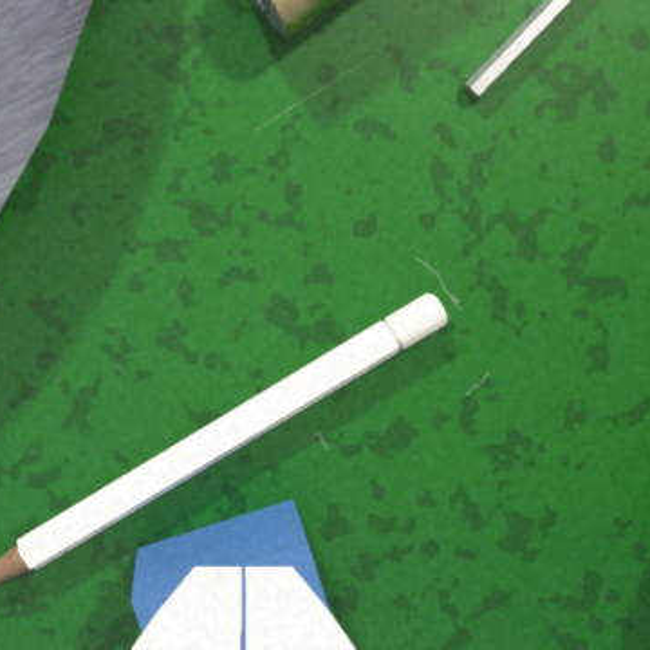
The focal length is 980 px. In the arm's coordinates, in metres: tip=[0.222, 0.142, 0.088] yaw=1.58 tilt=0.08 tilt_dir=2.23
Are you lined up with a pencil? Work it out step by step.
Pencil: pixel (215, 441)
Where the gripper would land: (222, 437)
Gap right in the image ≈ -0.001 m
Gap up in the image ≈ 0.000 m
Image right, in the arm's axes = (cos(yaw), sin(yaw)) = (cos(1.58), sin(1.58)) = (-0.009, 1.000)
Image up, in the arm's axes = (-sin(yaw), cos(yaw)) = (-1.000, -0.009)
Move = gap right · image right + gap up · image up = -0.001 · (-0.009, 1.000) + 0.000 · (-1.000, -0.009) = (0.000, -0.001) m
New position = tip + move = (0.222, 0.142) + (0.000, -0.001) = (0.222, 0.141) m
Length of the move = √(0.000² + (-0.001)²) = 0.001 m
Lined up (within 0.02 m)? 0.001 < 0.02, so yes
